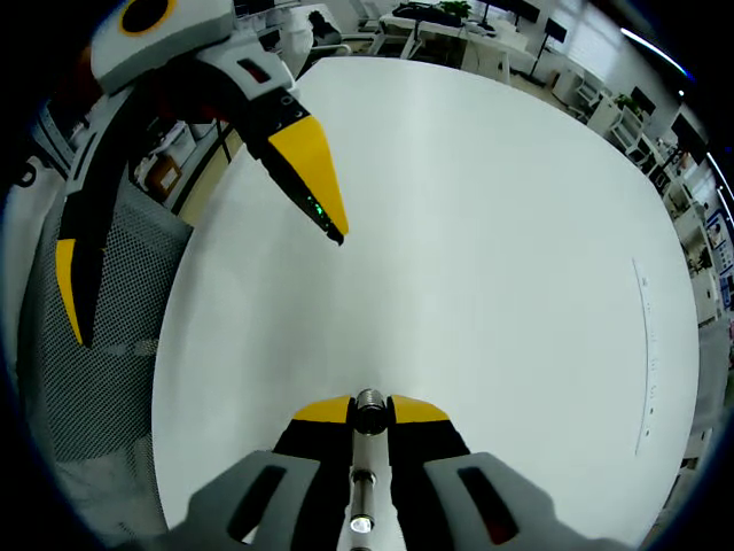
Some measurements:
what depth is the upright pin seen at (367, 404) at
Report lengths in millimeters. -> 102mm
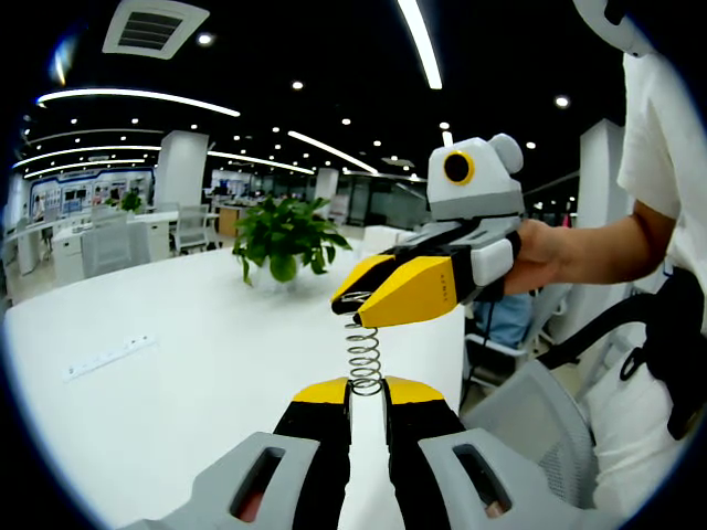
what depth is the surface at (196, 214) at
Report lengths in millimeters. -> 2319mm
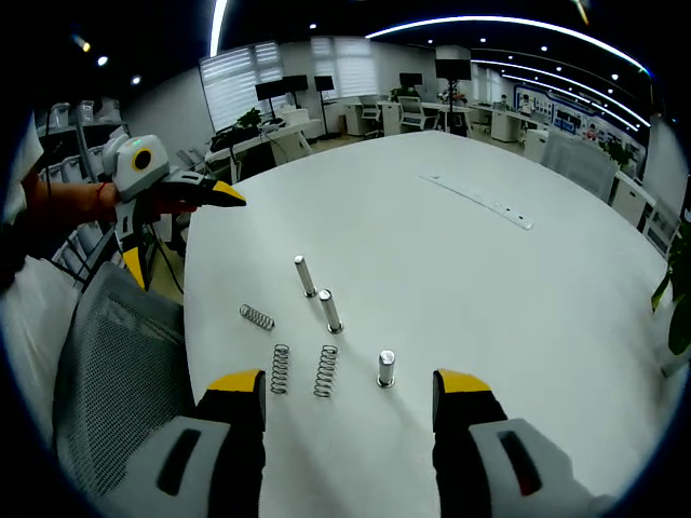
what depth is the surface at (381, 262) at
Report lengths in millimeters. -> 311mm
